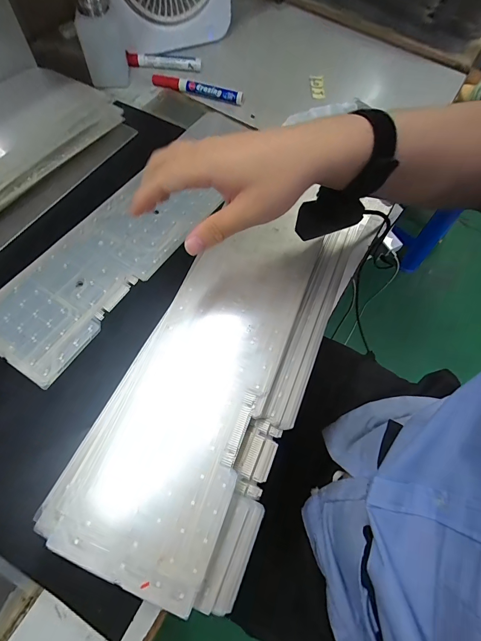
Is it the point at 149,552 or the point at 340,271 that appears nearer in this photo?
the point at 149,552

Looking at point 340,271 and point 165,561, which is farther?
point 340,271

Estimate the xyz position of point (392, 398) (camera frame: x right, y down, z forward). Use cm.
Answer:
(23.6, 12.1, 49.4)

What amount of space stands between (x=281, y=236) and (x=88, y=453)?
27.8 cm

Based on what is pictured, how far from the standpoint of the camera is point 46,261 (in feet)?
1.144

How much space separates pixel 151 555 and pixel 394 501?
23.9cm

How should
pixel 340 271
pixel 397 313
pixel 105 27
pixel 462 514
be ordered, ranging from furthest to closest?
pixel 397 313
pixel 105 27
pixel 340 271
pixel 462 514

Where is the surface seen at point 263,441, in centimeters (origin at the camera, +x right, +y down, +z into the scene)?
(2.0, 10.5, 27.7)

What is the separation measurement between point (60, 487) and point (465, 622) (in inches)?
11.82

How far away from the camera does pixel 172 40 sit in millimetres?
567

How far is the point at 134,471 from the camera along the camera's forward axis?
0.809ft

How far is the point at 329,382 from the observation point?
0.569 metres

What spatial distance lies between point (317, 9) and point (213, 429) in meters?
0.868

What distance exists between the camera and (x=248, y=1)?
0.661 m

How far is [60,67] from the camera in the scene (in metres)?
0.565

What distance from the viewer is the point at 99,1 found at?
41.4cm

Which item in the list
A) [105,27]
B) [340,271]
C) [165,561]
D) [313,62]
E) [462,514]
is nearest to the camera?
[165,561]

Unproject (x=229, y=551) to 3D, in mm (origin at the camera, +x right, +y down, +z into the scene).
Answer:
(-9, 177, 245)

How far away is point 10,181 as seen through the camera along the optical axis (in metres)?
0.357

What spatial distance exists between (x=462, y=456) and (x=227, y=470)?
226mm

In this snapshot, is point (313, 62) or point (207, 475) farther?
point (313, 62)

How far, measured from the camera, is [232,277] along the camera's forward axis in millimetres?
328

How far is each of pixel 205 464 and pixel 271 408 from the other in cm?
7.3
